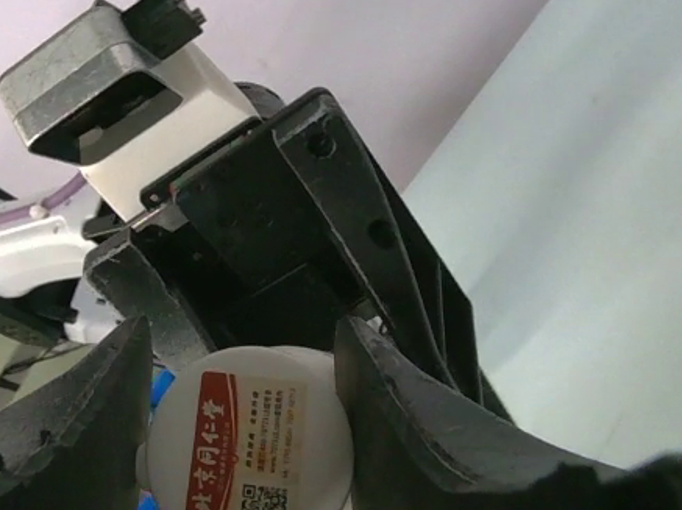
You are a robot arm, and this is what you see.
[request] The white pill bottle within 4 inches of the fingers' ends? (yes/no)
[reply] yes
